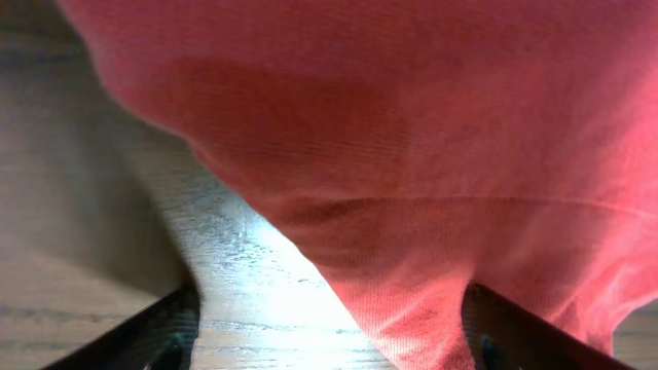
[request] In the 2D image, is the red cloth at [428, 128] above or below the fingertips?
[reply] above
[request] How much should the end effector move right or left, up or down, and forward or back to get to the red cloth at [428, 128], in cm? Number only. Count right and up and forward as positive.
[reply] (2.2, 5.1, 0.1)
